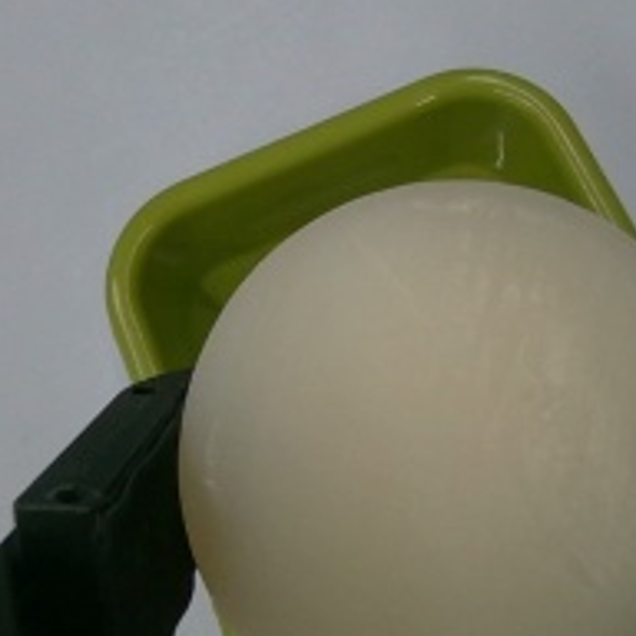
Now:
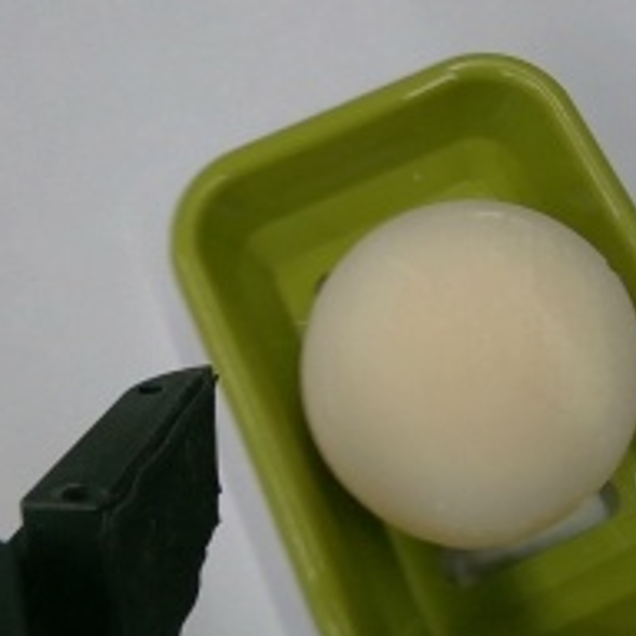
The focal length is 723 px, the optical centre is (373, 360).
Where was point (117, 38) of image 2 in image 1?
[71, 48]
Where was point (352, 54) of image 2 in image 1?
[330, 66]
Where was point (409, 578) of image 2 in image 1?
out of view
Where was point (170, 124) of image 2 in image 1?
[126, 144]
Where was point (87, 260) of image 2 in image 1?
[31, 297]
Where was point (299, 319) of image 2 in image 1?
hidden
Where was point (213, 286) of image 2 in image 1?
[155, 339]
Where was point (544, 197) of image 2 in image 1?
hidden
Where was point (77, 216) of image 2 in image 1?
[21, 249]
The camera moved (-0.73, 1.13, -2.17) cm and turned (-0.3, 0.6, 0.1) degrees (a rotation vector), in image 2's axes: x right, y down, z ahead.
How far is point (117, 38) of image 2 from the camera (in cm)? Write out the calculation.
Same point in image 1: (71, 48)
Lens distortion: small
Corrected for the turn = (71, 48) rotated by (0.3, -0.6, -0.1) degrees = (61, 43)
Disparity in x = 61 - 117 = -56 px
Pixels from centre = 61 - 373 = -312 px
Depth = (focal length * move right - pixels from centre * move ahead) / disparity = (723 * (-0.73) - (-312) * (-2.17)) / (-56) = (-527.79 - 677.04) / (-56) = -1204.83 / (-56) = 21.5 cm
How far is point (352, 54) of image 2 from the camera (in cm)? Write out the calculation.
Same point in image 1: (330, 66)
Lens distortion: small
Corrected for the turn = (330, 66) rotated by (0.3, -0.6, -0.1) degrees = (322, 61)
Disparity in x = 322 - 352 = -30 px
Pixels from centre = 322 - 373 = -51 px
Depth = (focal length * move right - pixels from centre * move ahead) / disparity = (723 * (-0.73) - (-51) * (-2.17)) / (-30) = (-527.79 - 110.67) / (-30) = -638.46 / (-30) = 21.3 cm
